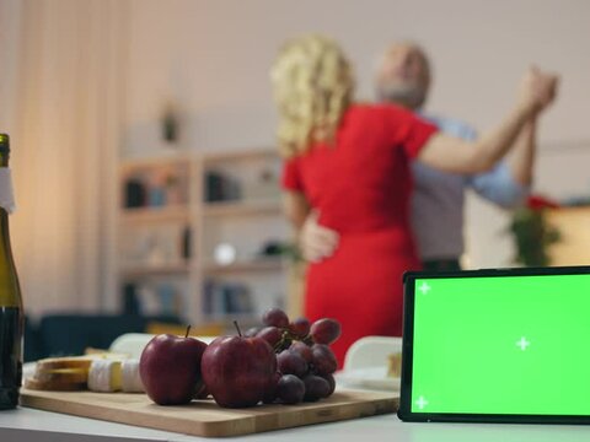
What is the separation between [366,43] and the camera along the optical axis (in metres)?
6.00

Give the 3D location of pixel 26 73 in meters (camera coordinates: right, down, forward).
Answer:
(-1.70, -0.94, 5.61)

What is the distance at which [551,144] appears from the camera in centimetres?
522

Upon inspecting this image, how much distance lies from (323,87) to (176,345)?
1532mm

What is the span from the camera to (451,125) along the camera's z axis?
281 cm

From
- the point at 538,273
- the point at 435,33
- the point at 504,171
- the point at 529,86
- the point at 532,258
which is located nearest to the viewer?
the point at 538,273

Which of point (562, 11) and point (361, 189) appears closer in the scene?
point (361, 189)

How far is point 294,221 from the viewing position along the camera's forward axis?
278cm

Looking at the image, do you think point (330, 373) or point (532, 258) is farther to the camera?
point (532, 258)

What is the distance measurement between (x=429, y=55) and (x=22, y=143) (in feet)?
8.70

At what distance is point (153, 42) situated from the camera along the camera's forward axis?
22.3 feet

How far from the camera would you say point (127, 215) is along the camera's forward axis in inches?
255

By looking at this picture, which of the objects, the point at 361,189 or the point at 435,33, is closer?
the point at 361,189

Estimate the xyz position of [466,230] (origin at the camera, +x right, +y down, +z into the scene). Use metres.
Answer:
(1.03, 0.06, 5.22)

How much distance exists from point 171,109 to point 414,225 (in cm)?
427

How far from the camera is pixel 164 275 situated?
6.49 m

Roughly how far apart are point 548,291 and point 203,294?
17.3ft

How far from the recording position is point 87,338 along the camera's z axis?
4427mm

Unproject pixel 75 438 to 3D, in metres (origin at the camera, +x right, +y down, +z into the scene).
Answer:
(-0.20, 0.20, 0.82)

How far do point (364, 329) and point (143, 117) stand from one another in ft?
15.6

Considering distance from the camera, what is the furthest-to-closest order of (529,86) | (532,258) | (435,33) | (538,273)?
(435,33) > (532,258) > (529,86) > (538,273)

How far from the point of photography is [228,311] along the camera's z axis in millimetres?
5999

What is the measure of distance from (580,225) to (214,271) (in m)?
2.52
